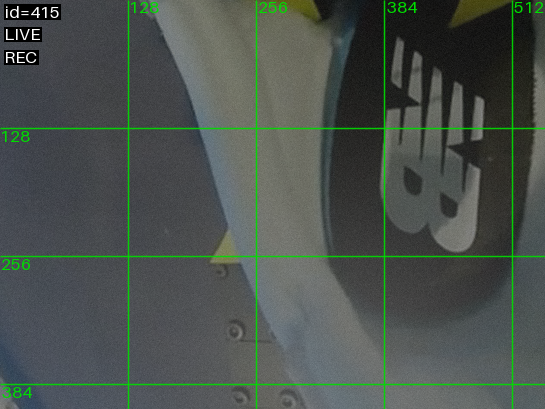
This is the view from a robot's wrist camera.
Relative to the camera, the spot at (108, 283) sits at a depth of 17 centimeters.
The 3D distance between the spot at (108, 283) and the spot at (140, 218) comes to 5 centimeters.
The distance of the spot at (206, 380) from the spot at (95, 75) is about 16 centimeters.
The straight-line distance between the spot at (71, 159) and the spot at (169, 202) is 6 centimeters.
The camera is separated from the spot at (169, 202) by 16 centimeters.
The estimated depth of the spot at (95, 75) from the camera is 16 centimeters.
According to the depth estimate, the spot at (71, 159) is 17 centimeters from the camera.
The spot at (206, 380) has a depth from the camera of 17 centimeters.
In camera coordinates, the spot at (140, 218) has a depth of 16 centimeters.
